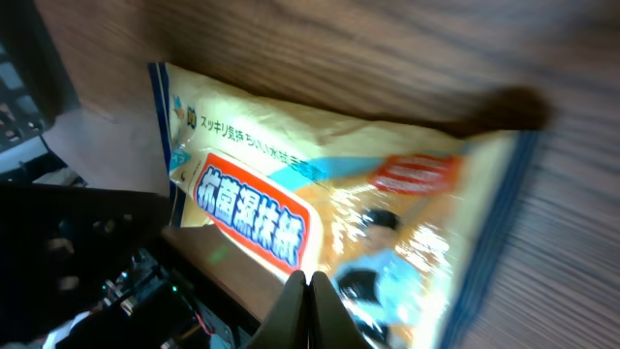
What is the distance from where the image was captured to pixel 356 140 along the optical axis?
0.133m

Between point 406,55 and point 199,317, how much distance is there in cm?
43.2

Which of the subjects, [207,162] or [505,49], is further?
[207,162]

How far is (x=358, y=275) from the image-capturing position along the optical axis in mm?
151

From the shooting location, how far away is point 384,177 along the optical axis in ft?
0.418

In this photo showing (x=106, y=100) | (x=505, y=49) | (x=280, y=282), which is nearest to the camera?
(x=505, y=49)

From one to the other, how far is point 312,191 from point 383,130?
0.045 meters

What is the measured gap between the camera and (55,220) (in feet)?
0.456

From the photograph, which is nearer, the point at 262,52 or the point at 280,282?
the point at 262,52

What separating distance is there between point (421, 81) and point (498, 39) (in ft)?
0.089

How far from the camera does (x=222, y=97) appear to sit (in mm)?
172

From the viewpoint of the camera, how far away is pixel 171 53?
20.9 cm

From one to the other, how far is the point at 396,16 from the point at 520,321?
0.469 feet

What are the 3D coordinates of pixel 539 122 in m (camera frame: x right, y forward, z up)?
(0.074, 0.100, 0.016)

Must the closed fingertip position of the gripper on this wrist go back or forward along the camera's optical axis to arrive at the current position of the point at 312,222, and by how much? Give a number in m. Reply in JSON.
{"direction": "forward", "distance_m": 0.061}

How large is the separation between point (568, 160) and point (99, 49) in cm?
33.6

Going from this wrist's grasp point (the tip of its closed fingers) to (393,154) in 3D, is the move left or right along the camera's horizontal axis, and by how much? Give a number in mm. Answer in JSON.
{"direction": "right", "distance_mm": 35}

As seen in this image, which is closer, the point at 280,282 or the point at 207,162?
the point at 207,162

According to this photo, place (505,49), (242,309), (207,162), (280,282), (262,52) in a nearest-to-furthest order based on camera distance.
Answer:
(505,49) < (262,52) < (207,162) < (280,282) < (242,309)

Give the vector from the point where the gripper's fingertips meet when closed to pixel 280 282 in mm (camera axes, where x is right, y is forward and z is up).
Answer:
(-23, 182, -62)

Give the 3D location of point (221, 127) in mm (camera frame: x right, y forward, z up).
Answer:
(-48, 176, 25)

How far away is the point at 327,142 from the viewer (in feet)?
0.458

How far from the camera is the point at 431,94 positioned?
0.117 m

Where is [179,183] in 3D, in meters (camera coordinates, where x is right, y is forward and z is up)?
(-0.084, 0.207, -0.007)

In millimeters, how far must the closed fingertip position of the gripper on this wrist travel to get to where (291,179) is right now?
70

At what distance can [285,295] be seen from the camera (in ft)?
0.250
